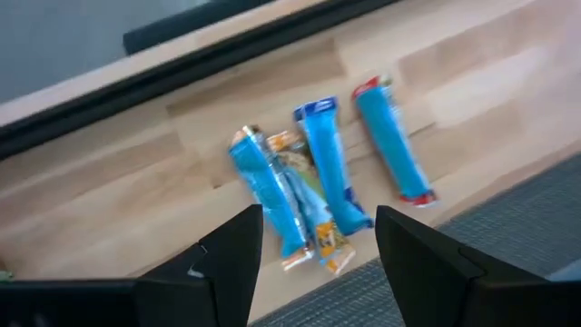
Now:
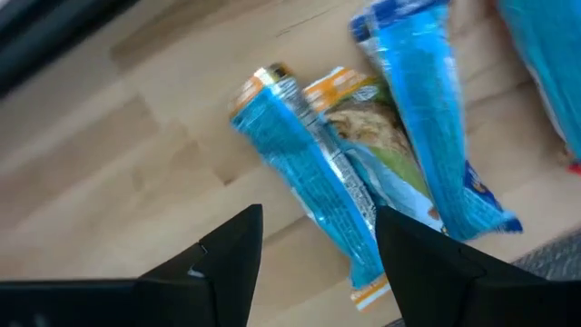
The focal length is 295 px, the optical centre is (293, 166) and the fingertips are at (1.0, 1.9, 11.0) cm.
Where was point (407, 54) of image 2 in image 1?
[319, 130]
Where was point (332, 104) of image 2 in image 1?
[280, 147]
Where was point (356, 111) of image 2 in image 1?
[291, 152]
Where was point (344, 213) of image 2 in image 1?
[282, 208]
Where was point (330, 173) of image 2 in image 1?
[276, 184]
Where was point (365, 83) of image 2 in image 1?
[298, 140]
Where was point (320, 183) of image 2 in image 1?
[270, 189]
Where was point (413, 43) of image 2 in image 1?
[322, 125]
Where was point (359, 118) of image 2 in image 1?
[292, 156]
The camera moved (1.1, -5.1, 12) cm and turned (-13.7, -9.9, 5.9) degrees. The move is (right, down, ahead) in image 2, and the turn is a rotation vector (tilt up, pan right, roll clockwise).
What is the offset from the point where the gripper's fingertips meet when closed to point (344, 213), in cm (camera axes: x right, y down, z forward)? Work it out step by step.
Match in image 1: (282, 208)
Lens distortion: small
Corrected for the turn = (282, 208) rotated by (13.7, 9.9, -5.9) degrees = (334, 135)
Disparity in y = 135 - 213 = -78 px
Pixels from centre = 135 - 166 = -31 px
Depth = (focal length · move down - pixels from centre · move ahead) / disparity = (295 · (-5.1) - (-31) · 12) / (-78) = (-1504.5 - (-372)) / (-78) = -1132.5 / (-78) = 14.5 cm
Right of the camera = (x - centre x) · depth / focal length = (344 - 293) · 14.5 / 295 = 2.5 cm
Down from the camera = (y - centre y) · depth / focal length = (213 - 166) · 14.5 / 295 = 2.3 cm
Offset = (right, down, depth) - fingertips = (2.5, 2.3, 14.5) - (1.0, 1.9, 11.0) = (1.5, 0.4, 3.5) cm
Between the fingers? no
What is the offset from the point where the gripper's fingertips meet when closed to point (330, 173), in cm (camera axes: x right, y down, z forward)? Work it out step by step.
Match in image 1: (276, 184)
Lens distortion: small
Corrected for the turn = (276, 184) rotated by (13.7, 9.9, -5.9) degrees = (326, 112)
Disparity in y = 112 - 173 = -61 px
Pixels from centre = 112 - 166 = -54 px
Depth = (focal length · move down - pixels from centre · move ahead) / disparity = (295 · (-5.1) - (-54) · 12) / (-61) = (-1504.5 - (-648)) / (-61) = -856.5 / (-61) = 14.0 cm
Right of the camera = (x - centre x) · depth / focal length = (330 - 293) · 14.0 / 295 = 1.8 cm
Down from the camera = (y - centre y) · depth / focal length = (173 - 166) · 14.0 / 295 = 0.3 cm
Offset = (right, down, depth) - fingertips = (1.8, 0.3, 14.0) - (1.0, 1.9, 11.0) = (0.8, -1.6, 3.0) cm
Between the fingers? no
